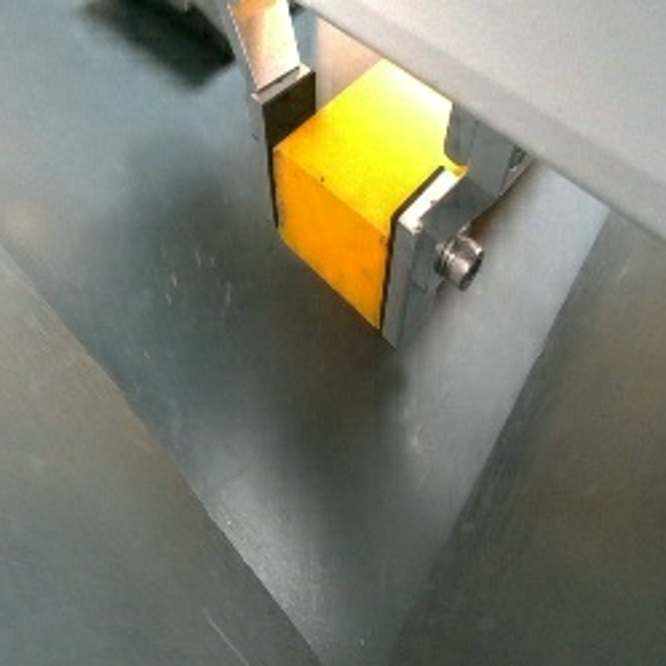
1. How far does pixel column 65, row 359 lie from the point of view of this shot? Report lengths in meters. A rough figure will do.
0.14 meters
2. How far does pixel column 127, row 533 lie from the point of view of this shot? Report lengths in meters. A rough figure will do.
0.10 meters
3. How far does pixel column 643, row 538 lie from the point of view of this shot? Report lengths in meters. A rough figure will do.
0.09 meters
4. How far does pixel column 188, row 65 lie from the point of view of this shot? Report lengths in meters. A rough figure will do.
0.25 meters
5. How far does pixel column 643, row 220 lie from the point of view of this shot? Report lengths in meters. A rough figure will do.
0.06 meters
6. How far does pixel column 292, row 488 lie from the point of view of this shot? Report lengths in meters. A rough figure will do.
0.14 meters
